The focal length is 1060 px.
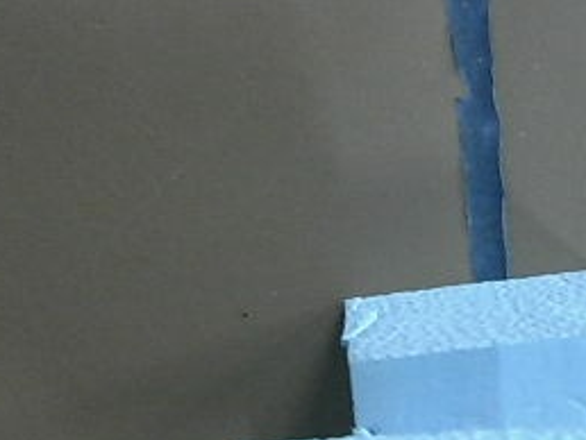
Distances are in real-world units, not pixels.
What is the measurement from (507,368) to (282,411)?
0.078m

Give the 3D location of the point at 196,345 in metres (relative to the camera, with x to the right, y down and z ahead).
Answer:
(-0.022, 0.029, 0.251)

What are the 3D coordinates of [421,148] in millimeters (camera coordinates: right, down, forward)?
(30, -17, 243)

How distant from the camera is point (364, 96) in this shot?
9.51 inches

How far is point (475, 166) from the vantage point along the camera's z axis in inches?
9.55

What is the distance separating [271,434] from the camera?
0.829 ft

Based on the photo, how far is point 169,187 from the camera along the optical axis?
24.6 cm

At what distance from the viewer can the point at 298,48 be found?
0.241 m

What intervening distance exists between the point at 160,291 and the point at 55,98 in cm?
5.0

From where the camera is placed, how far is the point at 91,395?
0.253 metres

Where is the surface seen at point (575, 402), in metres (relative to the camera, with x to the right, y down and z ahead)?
(0.051, 0.033, 0.189)

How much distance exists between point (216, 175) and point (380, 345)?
6.7 cm

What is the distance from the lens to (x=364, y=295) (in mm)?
248

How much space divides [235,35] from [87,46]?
33 millimetres

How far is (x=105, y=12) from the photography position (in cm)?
24.1

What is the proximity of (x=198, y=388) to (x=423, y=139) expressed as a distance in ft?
0.258

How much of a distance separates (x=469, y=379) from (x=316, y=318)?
0.216ft

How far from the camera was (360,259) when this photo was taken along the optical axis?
0.809ft
